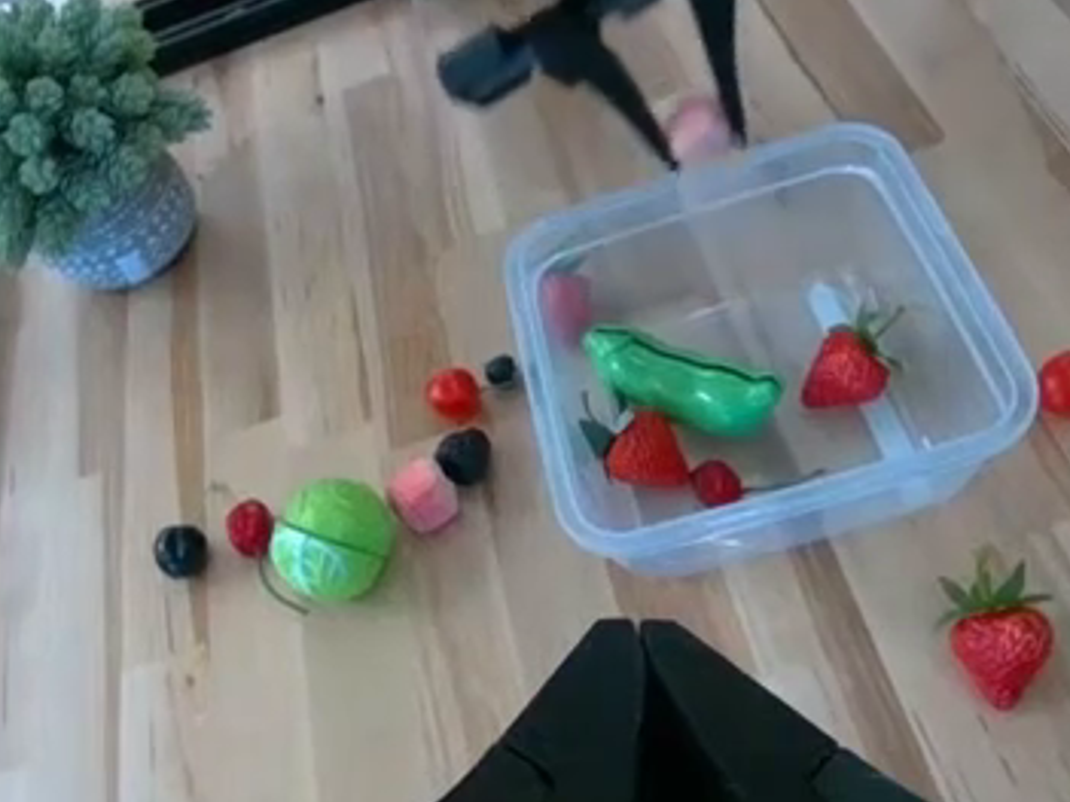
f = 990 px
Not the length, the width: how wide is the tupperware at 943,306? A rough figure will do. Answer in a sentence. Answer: The estimated width of the tupperware at 943,306 is 17 centimetres.
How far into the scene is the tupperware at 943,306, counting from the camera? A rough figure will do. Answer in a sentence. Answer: The camera is separated from the tupperware at 943,306 by 38 centimetres.
